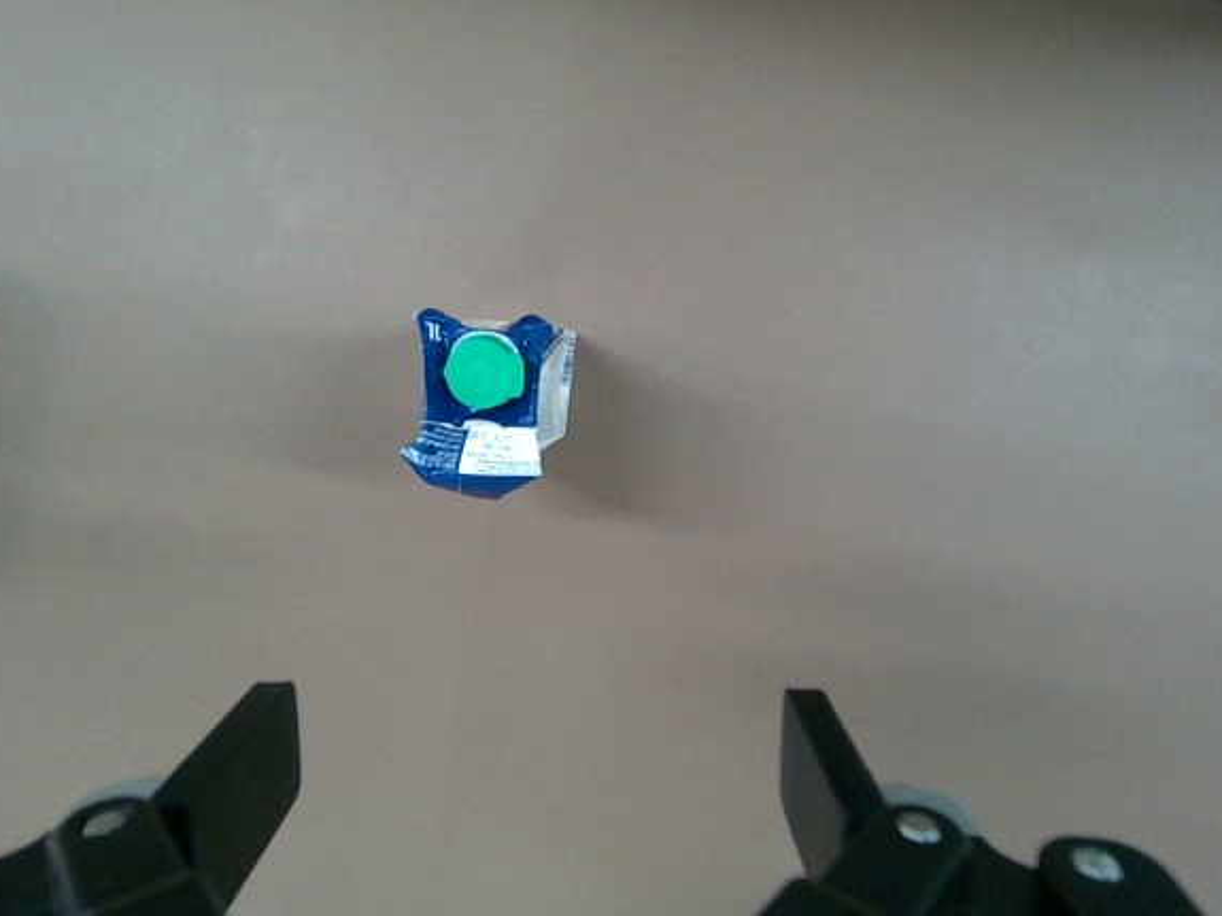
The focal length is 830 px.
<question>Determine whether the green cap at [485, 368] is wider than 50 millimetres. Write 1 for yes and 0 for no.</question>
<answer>0</answer>
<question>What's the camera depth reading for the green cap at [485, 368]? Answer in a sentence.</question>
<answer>It's roughly 346 millimetres from the lens.</answer>
